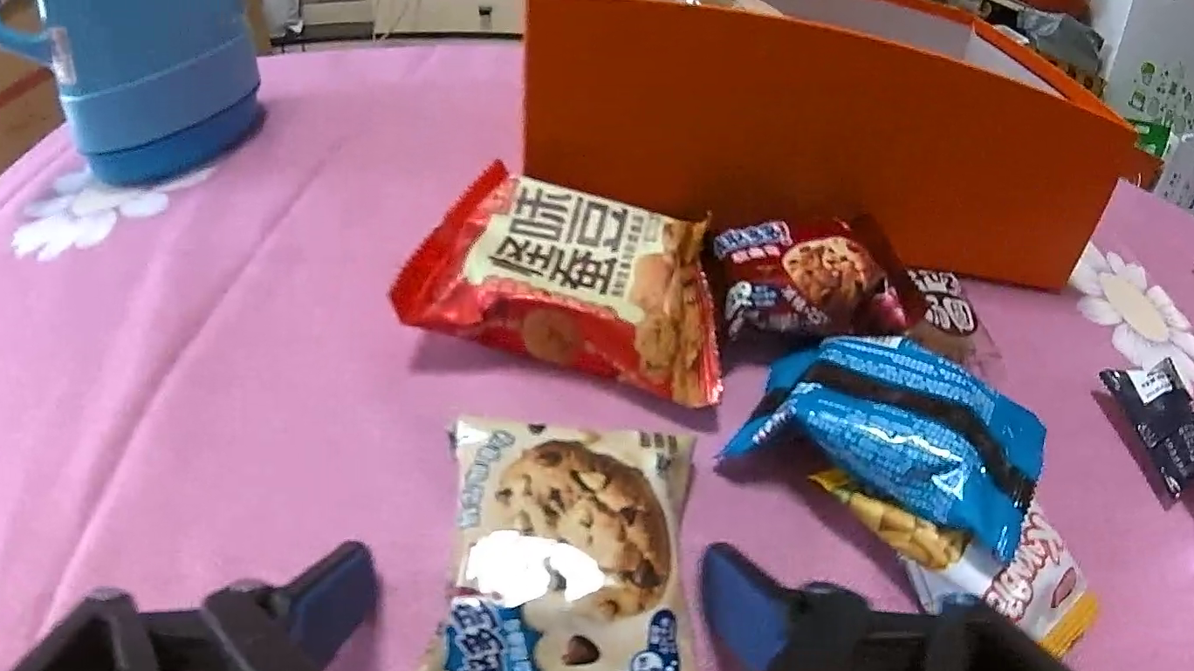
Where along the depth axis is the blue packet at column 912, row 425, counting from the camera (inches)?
Relative to the camera, the blue packet at column 912, row 425 sits at a depth of 5.9 inches.
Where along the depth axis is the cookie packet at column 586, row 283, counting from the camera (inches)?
Relative to the camera, the cookie packet at column 586, row 283 sits at a depth of 7.8 inches.
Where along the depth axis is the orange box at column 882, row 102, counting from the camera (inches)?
Relative to the camera, the orange box at column 882, row 102 sits at a depth of 7.9 inches.
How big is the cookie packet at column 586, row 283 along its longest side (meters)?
The overall length of the cookie packet at column 586, row 283 works out to 0.097 meters.
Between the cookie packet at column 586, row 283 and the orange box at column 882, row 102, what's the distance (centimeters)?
Between the cookie packet at column 586, row 283 and the orange box at column 882, row 102, the distance is 13.3 centimeters.
